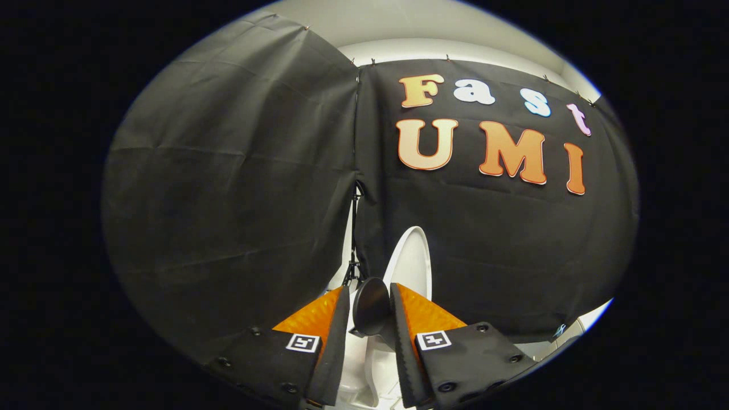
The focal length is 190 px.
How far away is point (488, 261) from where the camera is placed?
0.86 metres

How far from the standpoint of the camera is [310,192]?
33.68 inches

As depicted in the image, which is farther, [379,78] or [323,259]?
[379,78]

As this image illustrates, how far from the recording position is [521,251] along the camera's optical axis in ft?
2.48

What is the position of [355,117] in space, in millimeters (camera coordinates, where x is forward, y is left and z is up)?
(1163, 105, 772)

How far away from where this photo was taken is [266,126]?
57.9 centimetres

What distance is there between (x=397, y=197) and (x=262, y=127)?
0.86m

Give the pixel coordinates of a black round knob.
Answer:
(371, 307)

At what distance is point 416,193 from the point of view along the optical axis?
3.490 ft

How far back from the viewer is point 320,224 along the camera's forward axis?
939 mm

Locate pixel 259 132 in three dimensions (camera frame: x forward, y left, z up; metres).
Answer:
(0.560, 0.421, 0.348)

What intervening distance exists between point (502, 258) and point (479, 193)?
44.1cm

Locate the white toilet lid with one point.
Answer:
[413, 256]

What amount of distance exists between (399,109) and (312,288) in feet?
4.51

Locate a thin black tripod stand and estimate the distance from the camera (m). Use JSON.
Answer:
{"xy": [352, 266], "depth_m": 1.277}

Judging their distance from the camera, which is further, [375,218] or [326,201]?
[375,218]

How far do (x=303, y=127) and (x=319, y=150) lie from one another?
0.17 m

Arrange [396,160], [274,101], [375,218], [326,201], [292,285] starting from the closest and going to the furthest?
[274,101] < [292,285] < [326,201] < [396,160] < [375,218]

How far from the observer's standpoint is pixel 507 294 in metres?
0.79

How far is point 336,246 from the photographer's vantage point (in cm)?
110.4
